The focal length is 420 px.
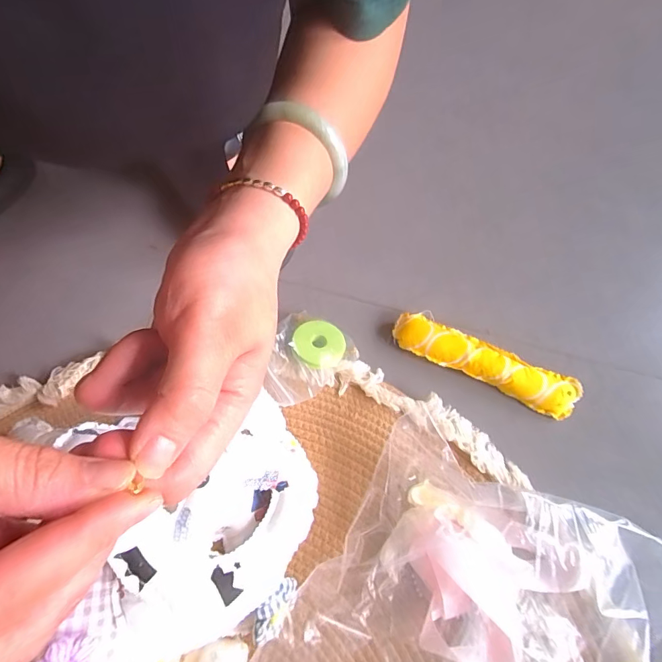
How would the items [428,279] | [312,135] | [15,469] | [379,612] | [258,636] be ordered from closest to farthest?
1. [15,469]
2. [312,135]
3. [258,636]
4. [379,612]
5. [428,279]

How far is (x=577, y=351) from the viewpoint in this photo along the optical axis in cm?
47.9

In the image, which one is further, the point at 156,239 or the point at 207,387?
the point at 156,239

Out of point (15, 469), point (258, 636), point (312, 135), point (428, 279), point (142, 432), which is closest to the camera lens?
point (15, 469)

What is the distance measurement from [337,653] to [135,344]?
356 millimetres

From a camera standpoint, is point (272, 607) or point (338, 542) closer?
point (272, 607)

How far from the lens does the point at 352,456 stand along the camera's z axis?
1.418 ft

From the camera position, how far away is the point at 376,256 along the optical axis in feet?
1.718

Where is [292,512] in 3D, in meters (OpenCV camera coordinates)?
(-0.035, 0.165, 0.385)

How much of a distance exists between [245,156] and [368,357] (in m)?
0.276

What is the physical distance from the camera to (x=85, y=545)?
0.396 feet

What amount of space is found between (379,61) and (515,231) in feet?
1.187

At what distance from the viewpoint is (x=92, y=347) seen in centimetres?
47.9

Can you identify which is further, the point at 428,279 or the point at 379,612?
the point at 428,279

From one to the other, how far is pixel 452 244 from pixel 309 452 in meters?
0.326

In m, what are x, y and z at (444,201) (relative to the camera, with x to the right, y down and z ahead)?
(0.156, -0.179, 0.582)

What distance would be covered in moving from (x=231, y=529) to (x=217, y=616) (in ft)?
0.212

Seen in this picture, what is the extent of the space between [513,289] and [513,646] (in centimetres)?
37.2

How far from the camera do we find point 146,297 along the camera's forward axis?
0.502 m

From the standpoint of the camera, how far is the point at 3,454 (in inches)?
4.91

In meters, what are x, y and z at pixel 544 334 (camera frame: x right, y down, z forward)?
(0.247, 0.004, 0.490)

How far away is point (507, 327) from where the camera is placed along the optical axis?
49.1cm

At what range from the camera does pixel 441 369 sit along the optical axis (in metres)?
0.461
